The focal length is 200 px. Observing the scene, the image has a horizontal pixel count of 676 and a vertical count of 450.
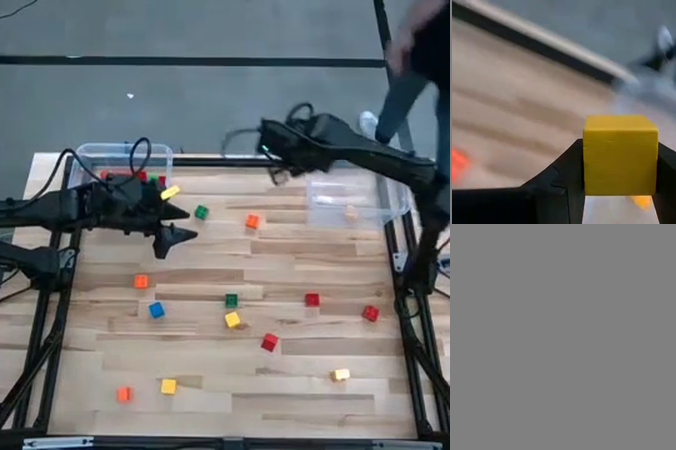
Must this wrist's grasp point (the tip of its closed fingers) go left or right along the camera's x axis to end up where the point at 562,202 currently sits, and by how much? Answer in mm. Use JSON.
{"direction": "left", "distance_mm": 30}

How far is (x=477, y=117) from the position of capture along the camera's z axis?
0.994 ft

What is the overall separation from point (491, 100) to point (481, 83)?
28mm

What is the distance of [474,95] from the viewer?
1.004ft

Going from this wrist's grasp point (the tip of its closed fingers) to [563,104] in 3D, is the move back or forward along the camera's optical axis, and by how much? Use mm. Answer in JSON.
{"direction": "forward", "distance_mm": 221}

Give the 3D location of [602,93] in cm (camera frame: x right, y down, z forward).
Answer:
(6.7, -3.1, 34.0)

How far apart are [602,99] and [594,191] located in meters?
0.27

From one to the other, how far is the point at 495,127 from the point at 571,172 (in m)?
0.26

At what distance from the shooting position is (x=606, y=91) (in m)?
0.34

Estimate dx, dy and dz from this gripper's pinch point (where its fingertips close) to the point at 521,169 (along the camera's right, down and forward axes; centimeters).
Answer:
(-8.8, 6.4, 19.8)

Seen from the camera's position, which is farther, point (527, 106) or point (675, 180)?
point (527, 106)

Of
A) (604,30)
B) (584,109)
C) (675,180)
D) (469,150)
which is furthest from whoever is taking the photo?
(604,30)

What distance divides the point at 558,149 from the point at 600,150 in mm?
240

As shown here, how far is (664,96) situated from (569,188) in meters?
0.35

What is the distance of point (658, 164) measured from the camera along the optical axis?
7.8 centimetres

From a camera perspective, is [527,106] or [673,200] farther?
[527,106]

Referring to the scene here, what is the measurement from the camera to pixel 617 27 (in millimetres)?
1294

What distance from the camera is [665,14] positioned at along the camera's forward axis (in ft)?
4.54

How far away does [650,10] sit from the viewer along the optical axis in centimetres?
136.4

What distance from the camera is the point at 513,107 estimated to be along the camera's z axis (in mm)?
313

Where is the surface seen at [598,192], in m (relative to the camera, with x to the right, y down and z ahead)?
(0.015, 0.034, 0.084)

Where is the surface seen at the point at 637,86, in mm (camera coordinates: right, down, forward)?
(132, -45, 346)

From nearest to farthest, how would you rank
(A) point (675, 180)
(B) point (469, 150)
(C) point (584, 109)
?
1. (A) point (675, 180)
2. (B) point (469, 150)
3. (C) point (584, 109)

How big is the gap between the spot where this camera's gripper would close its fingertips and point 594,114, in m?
0.23

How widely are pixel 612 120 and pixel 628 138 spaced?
0.058 ft

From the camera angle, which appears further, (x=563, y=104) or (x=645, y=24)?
(x=645, y=24)

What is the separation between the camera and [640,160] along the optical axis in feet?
0.26
